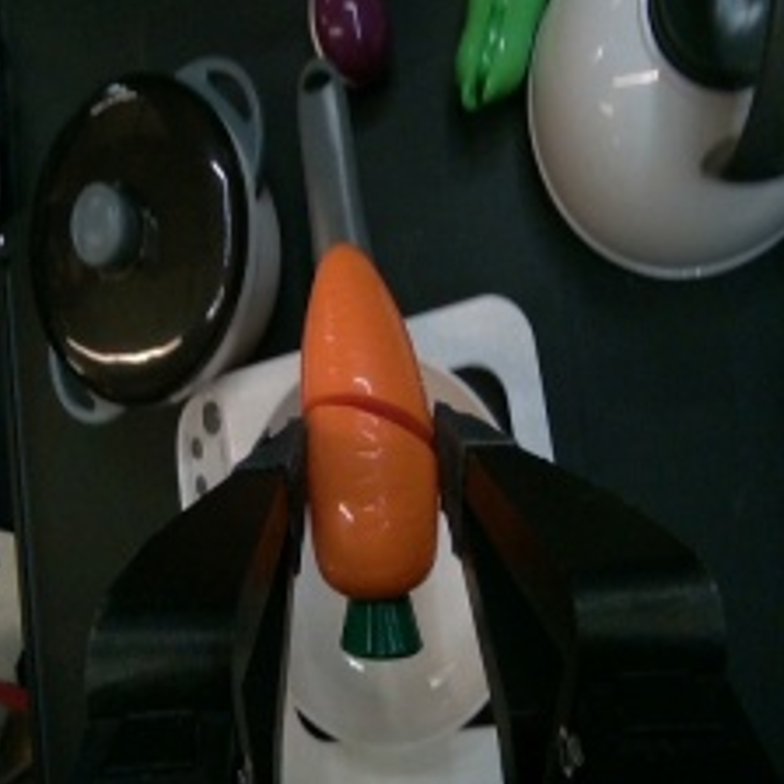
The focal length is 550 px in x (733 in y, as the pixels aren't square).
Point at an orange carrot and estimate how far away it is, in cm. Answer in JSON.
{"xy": [369, 418], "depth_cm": 13.0}
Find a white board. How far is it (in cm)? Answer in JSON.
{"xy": [519, 365], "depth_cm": 23.6}
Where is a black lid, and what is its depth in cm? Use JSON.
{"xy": [141, 236], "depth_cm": 23.3}
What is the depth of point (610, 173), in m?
0.210
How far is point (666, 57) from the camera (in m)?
0.186
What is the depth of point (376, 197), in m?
0.280
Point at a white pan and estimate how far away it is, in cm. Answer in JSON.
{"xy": [425, 705], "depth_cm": 24.5}
